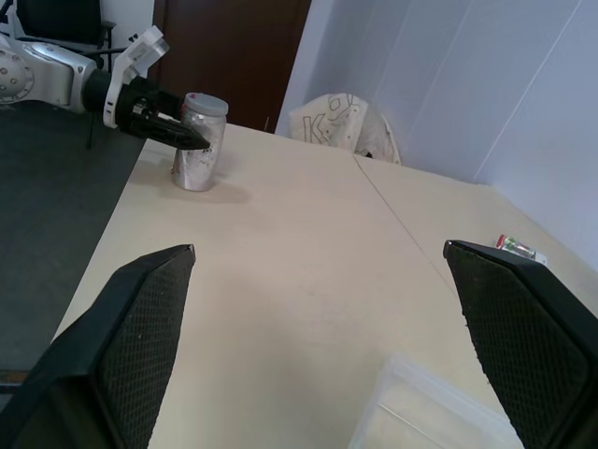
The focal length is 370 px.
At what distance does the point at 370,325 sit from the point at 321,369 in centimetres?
8.0

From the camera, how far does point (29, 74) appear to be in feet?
1.15

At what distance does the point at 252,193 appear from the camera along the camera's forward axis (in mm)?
492

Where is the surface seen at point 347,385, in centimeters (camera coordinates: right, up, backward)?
(3.9, -12.0, -27.6)

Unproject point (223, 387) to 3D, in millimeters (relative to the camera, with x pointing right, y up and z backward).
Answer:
(-47, -108, -244)

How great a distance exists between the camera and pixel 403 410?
270 millimetres

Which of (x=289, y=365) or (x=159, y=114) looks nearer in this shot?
(x=289, y=365)

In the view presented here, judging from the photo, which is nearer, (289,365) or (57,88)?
(289,365)

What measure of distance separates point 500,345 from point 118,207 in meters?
0.37

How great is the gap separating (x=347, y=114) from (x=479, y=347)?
1.42 meters

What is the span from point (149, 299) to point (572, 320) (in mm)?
76

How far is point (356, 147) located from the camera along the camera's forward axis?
132.1cm

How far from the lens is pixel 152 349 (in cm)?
7.3

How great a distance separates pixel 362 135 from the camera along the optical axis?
133.8 centimetres

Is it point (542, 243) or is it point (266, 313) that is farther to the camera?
point (542, 243)

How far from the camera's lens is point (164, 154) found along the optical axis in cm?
50.8

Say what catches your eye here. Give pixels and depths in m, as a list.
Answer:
- jar [197,168]: 0.434 m

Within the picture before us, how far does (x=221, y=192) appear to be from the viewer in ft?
1.54
